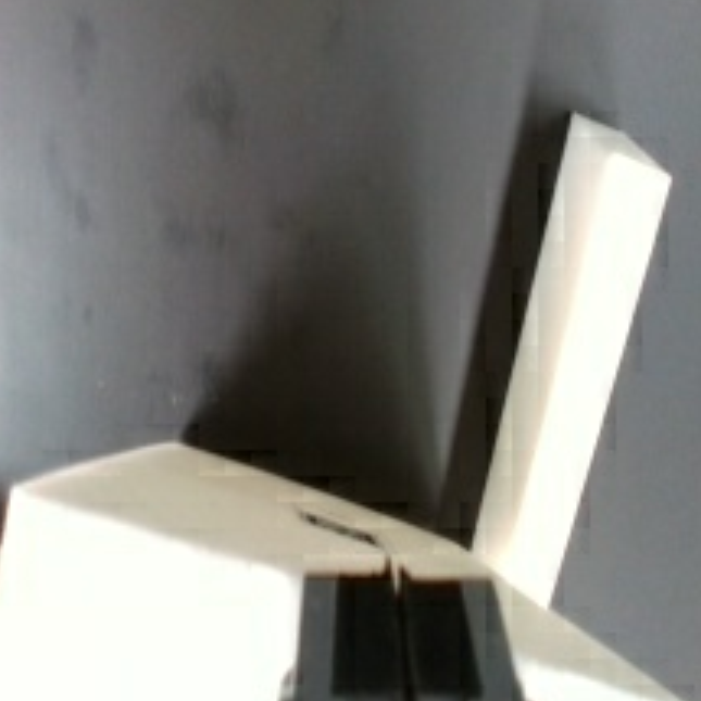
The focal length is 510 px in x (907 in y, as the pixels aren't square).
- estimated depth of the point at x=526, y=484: 8 inches.
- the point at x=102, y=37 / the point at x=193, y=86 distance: 1 inch.
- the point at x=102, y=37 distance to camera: 7 inches.
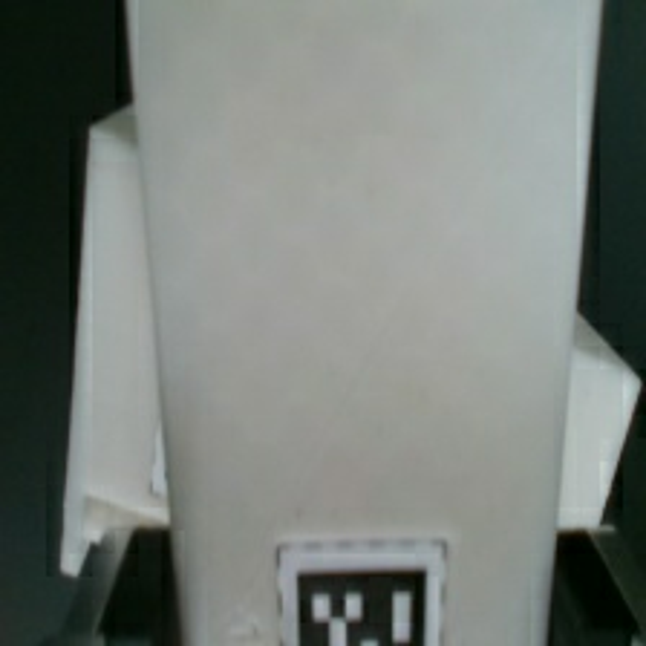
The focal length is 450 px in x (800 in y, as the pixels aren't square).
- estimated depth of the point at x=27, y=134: 8 inches.
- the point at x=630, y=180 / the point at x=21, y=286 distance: 12 inches.
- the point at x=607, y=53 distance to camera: 9 inches.
